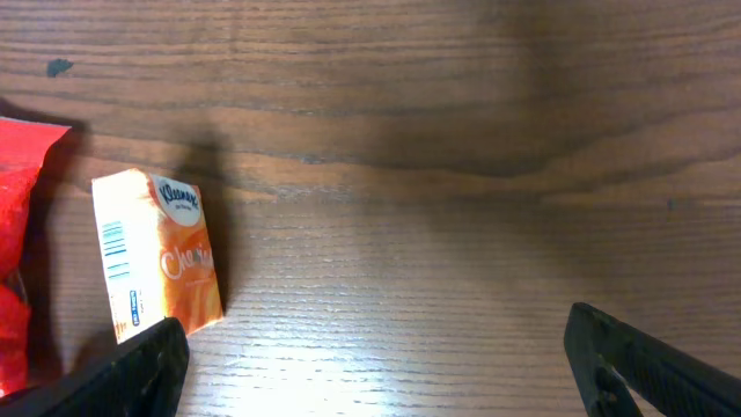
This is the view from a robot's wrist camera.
| the red stick packet sideways correction (meters) | 0.177 left |
| the red stick packet offset from fingertips along pointing direction (meters) | 0.117 |
| hand-cam up/down offset from the gripper's centerline to the red stick packet (meters) | 0.023 up |
